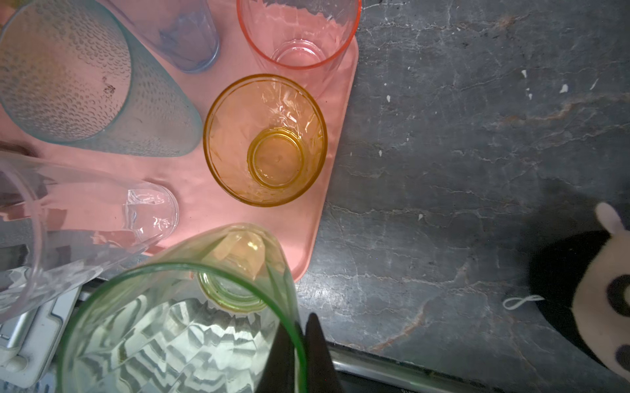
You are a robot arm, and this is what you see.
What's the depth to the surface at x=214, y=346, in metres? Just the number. 0.118
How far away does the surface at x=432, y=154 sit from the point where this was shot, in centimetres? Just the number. 24.3
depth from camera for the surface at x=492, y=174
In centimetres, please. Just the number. 24.4
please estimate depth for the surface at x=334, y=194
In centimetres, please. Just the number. 24.3
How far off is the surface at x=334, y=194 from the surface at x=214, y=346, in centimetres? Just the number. 16.9
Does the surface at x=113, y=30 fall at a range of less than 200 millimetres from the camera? yes
